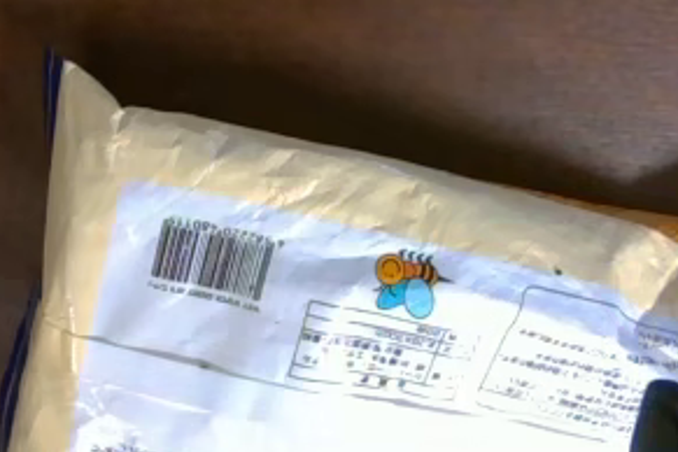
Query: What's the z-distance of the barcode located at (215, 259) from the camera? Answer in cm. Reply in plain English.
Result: In camera coordinates, the barcode located at (215, 259) has a depth of 16.6 centimetres.
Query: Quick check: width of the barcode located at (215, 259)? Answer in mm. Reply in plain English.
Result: The barcode located at (215, 259) is roughly 14 millimetres across.
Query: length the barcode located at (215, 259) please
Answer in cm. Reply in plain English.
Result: Based on the photo, the length of the barcode located at (215, 259) is estimated at 2.4 centimetres.
